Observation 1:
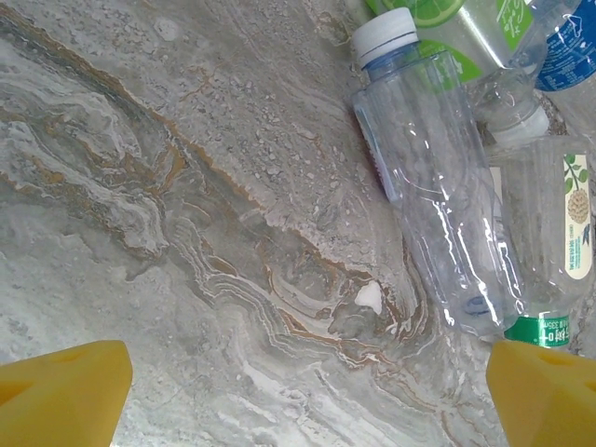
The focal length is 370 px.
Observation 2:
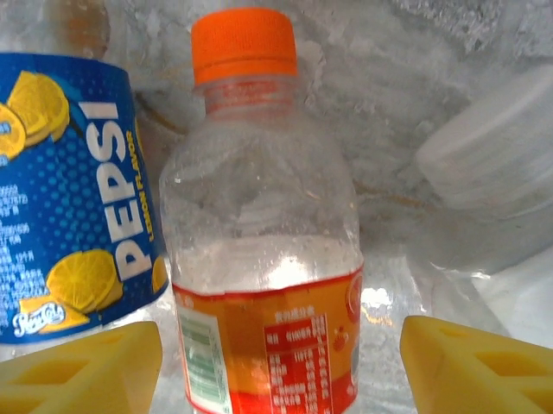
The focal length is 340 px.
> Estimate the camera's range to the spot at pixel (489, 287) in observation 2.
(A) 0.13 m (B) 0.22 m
(A) 0.13 m
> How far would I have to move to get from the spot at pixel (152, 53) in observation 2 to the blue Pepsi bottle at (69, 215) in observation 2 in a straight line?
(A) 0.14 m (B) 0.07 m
(B) 0.07 m
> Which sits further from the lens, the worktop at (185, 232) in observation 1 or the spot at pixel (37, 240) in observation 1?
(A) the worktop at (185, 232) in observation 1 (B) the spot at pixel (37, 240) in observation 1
(A) the worktop at (185, 232) in observation 1
